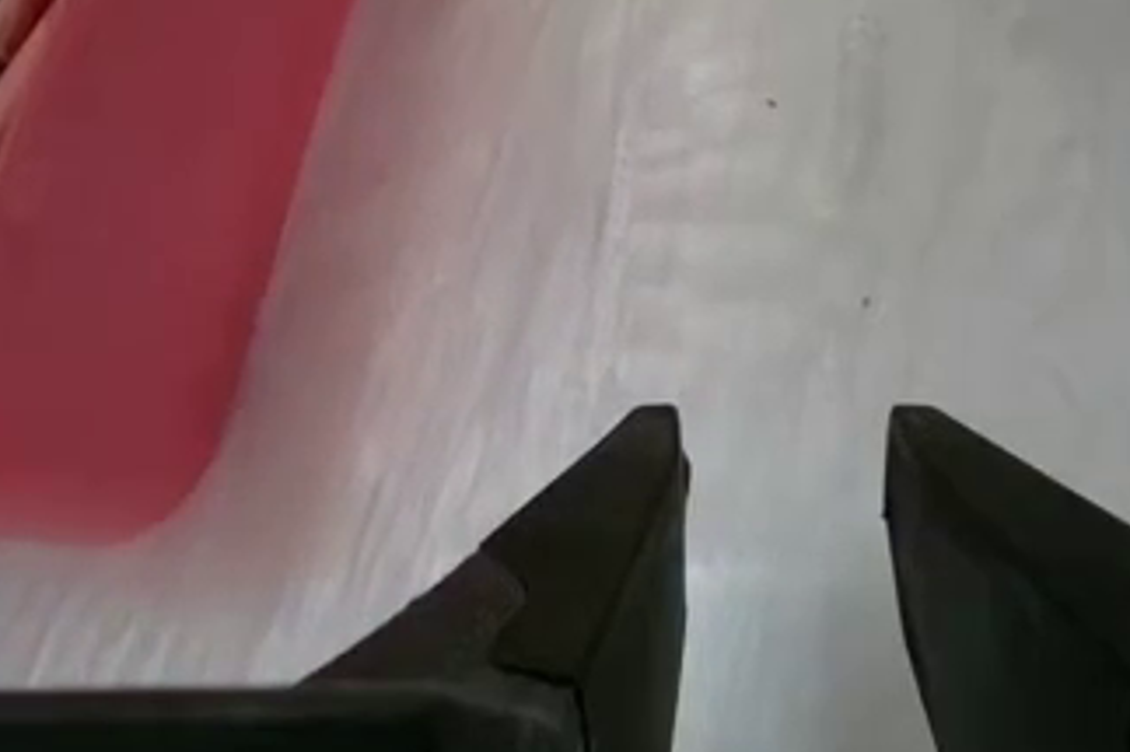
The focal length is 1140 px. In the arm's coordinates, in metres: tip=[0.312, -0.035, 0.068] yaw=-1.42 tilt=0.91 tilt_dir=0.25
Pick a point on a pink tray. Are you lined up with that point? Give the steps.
Pink tray: at (5, 407)
Where the gripper would land if lowered vertically: (803, 627)
Offset right in the picture: about -0.092 m
Offset up in the picture: about 0.015 m
Picture right, in the arm's axes = (cos(yaw), sin(yaw)) = (cos(-1.42), sin(-1.42)) = (0.150, -0.989)
Picture up, in the arm's axes = (-sin(yaw), cos(yaw)) = (0.989, 0.150)
Move = offset right * picture right + offset up * picture up = -0.092 * (0.150, -0.989) + 0.015 * (0.989, 0.150) = (0.001, 0.093) m
Target = tip + move = (0.312, -0.035) + (0.001, 0.093) = (0.313, 0.058) m
Length of the move = sqrt(0.001^2 + 0.093^2) = 0.093 m
Lined up (within 0.02 m)? 0.093 >= 0.02, so no
